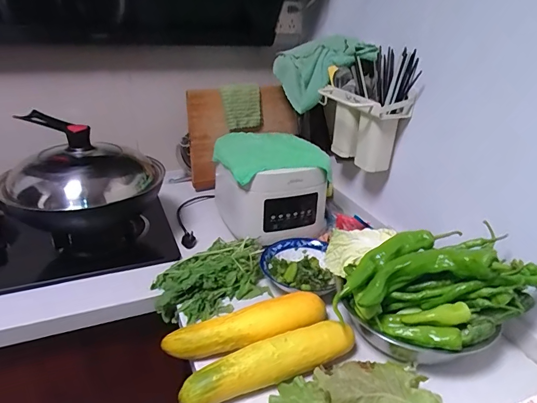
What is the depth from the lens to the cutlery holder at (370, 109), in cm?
89.7
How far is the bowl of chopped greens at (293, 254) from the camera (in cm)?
78.2
